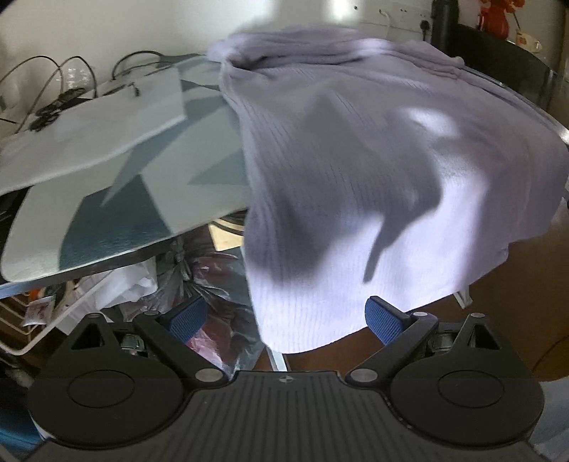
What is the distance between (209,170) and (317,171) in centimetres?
6.3

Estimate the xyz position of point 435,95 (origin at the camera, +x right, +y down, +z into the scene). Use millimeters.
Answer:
(133, -128, 186)

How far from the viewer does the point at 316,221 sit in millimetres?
121

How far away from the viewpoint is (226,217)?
0.423 feet

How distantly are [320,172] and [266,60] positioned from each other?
0.760 feet

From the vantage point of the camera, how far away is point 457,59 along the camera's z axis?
322mm

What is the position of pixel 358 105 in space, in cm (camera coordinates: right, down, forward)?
(5.2, -9.6, 17.0)

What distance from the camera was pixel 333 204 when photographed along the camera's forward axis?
12.2 centimetres

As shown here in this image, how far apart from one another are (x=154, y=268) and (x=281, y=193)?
545mm

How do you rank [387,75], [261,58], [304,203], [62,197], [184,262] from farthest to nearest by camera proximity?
[184,262] → [261,58] → [387,75] → [62,197] → [304,203]

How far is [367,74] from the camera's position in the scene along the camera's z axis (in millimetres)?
224

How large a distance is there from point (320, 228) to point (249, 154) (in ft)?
0.175

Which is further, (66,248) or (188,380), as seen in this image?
(66,248)

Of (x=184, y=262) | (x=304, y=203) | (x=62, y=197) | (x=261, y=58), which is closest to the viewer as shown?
(x=304, y=203)

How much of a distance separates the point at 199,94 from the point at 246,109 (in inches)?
4.99

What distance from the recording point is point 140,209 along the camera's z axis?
0.439 feet

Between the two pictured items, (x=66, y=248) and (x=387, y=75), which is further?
(x=387, y=75)

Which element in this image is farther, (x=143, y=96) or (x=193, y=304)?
(x=143, y=96)

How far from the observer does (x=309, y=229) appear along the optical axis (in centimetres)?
12.2

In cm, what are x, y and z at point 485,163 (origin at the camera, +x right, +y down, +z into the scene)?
(14.4, -5.4, 14.8)

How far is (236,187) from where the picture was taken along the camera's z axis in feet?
0.434

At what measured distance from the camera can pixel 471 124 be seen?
0.159m
